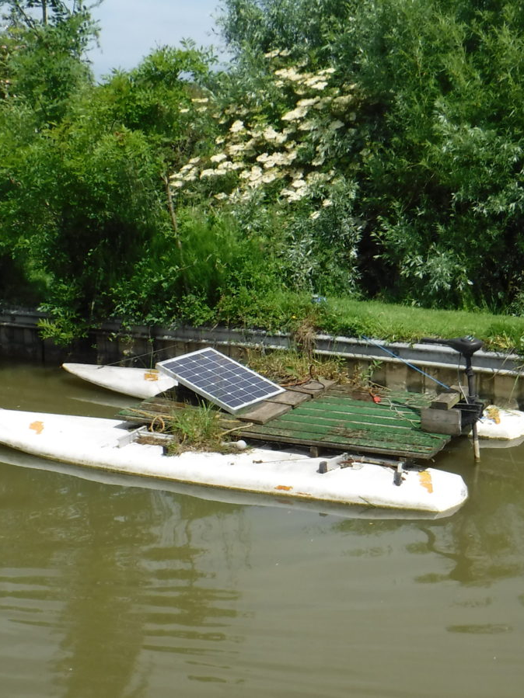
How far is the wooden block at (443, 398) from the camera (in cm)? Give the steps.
Edges: (429, 404), (461, 397)
Actual size ≈ 28.7 cm
Apparent size = √((461 − 429)² + (404 − 397)²) = 33 px
Focal length ≈ 810 px
Depth = focal length × actual size / apparent size = 810 × 28.7 / 33 = 704.5 cm
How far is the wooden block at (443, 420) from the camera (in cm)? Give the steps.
Edges: (420, 421), (461, 421)
Actual size ≈ 36.0 cm
Apparent size = 461 − 420 = 41 px
Depth = focal length × actual size / apparent size = 810 × 36.0 / 41 = 711.2 cm
